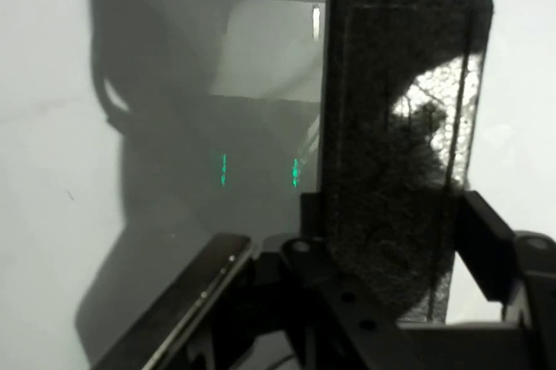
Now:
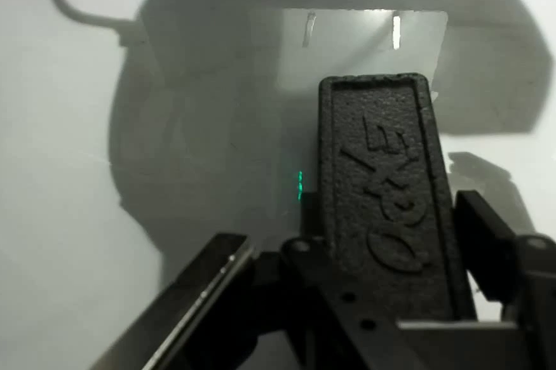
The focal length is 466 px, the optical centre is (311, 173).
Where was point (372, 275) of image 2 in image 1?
moved
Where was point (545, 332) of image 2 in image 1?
on the gripper
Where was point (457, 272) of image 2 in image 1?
moved
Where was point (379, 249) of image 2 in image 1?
moved
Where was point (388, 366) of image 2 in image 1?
on the gripper
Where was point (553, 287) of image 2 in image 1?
on the gripper
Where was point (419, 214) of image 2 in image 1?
moved
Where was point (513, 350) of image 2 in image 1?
on the gripper
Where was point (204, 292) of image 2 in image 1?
on the gripper
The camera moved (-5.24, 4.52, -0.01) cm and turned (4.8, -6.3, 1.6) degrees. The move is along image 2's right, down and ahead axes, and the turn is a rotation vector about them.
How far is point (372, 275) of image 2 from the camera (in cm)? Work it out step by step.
In image 1: it moved, so can't triangulate
Depth by eye ~ 15.3 cm
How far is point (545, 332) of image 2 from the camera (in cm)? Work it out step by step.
In image 1: it moves with the camera, so can't triangulate
Depth by eye ~ 8.5 cm
